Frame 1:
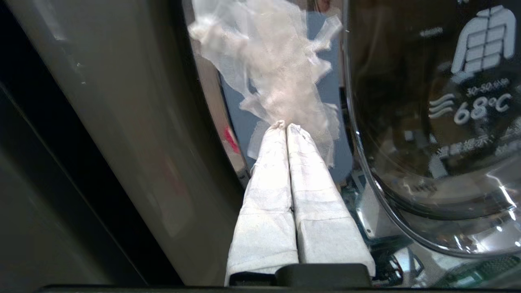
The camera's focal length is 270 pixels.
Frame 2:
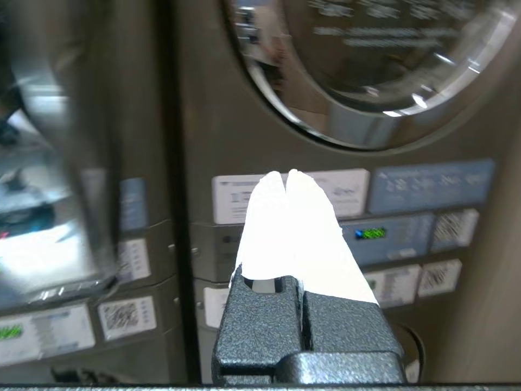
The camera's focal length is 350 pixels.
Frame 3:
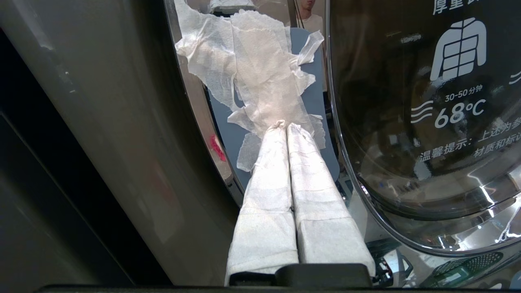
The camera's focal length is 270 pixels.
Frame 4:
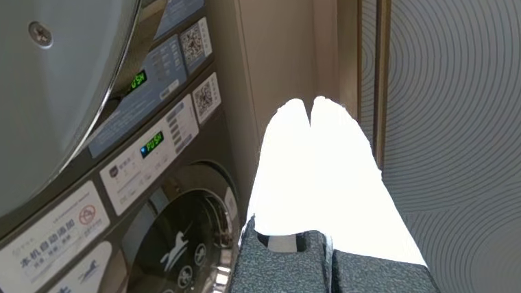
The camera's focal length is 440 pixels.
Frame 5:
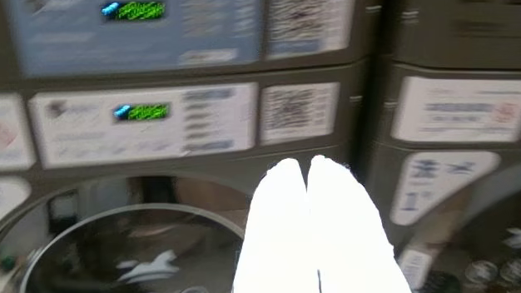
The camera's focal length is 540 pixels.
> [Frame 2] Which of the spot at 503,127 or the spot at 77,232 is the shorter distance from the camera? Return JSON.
{"value": "spot at 77,232"}
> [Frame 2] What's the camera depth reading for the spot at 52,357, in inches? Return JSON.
{"value_in": 27.2}
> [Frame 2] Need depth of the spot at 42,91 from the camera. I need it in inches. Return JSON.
{"value_in": 20.0}
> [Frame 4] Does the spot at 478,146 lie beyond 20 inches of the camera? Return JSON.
{"value": true}
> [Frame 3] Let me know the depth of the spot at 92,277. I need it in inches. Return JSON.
{"value_in": 7.9}
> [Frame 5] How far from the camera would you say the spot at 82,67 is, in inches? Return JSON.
{"value_in": 26.2}
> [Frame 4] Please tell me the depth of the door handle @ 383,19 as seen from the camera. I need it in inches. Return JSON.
{"value_in": 30.5}
